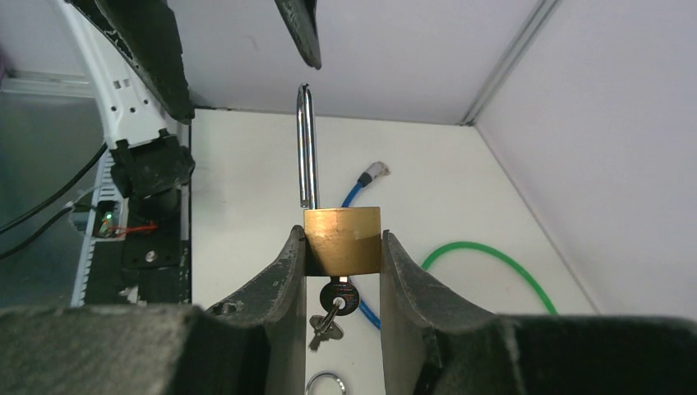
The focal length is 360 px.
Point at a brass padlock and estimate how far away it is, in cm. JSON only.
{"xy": [342, 230], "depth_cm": 13.4}
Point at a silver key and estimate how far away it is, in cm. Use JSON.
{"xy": [327, 324], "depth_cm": 13.1}
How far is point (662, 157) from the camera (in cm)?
59.0
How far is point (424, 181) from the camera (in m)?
0.759
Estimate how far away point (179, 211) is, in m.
0.532
